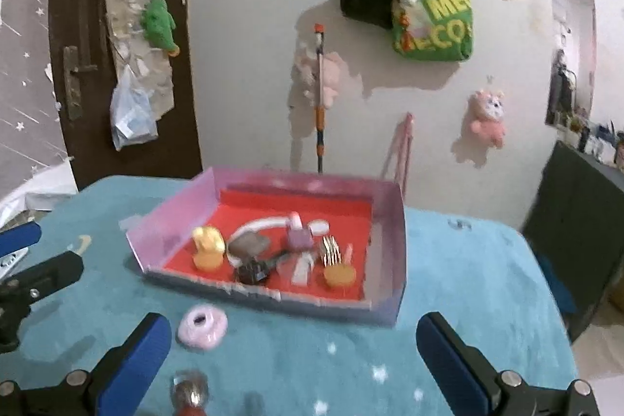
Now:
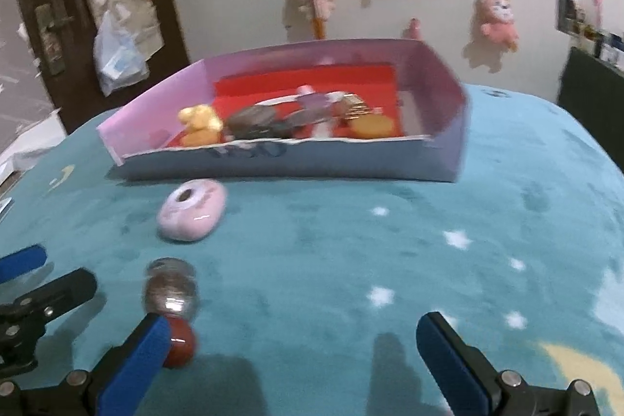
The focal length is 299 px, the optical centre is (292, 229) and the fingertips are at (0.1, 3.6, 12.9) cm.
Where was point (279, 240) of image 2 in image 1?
[262, 361]
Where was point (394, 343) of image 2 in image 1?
out of view
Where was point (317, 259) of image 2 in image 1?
[285, 378]
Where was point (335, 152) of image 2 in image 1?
[307, 307]
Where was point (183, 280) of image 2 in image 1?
[199, 385]
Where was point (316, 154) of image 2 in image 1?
[294, 305]
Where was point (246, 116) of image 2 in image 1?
[246, 243]
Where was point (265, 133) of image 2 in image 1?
[258, 269]
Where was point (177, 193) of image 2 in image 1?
[193, 315]
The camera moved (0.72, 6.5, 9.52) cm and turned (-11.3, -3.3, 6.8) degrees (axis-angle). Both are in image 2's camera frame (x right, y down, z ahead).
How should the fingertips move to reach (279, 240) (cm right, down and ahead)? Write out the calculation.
Match in image 1: (262, 361)
Lens distortion: too large to triangulate
Depth ≈ 18.4 cm
Right of the camera = (x - centre x) · depth / focal length = (279 - 292) · 18.4 / 299 = -0.8 cm
Down from the camera = (y - centre y) · depth / focal length = (240 - 229) · 18.4 / 299 = 0.7 cm
From the fingertips = (right, down, depth) - fingertips = (-0.8, 0.7, 18.4) - (0.1, 3.6, 12.9) = (-0.9, -2.9, 5.5) cm
Would closing now pinch that exact spot? no
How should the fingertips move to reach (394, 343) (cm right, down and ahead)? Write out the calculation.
Match in image 1: out of view, so can't triangulate
Depth ≈ 12.4 cm
Right of the camera ≈ 4.7 cm
Down from the camera ≈ 5.2 cm
From the fingertips = (right, down, depth) - fingertips = (4.7, 5.2, 12.4) - (0.1, 3.6, 12.9) = (4.6, 1.6, -0.5) cm
Would closing now pinch that exact spot? maybe
